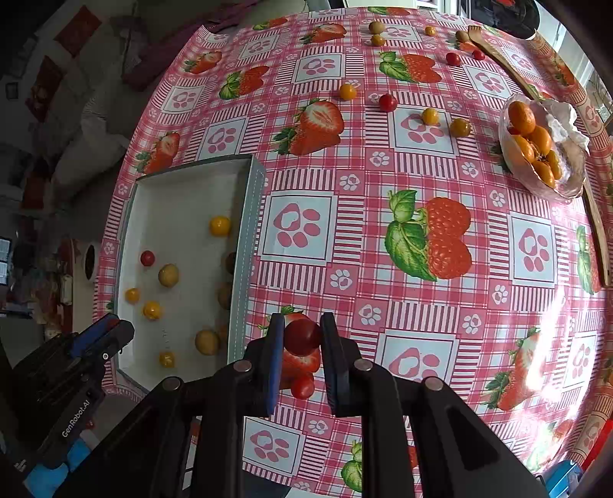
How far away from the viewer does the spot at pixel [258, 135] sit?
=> around 10.3 inches
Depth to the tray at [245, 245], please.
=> around 8.5 inches
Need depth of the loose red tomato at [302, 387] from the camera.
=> around 7.4 inches
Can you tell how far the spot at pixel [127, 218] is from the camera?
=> around 10.6 inches
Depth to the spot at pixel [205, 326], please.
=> around 9.4 inches
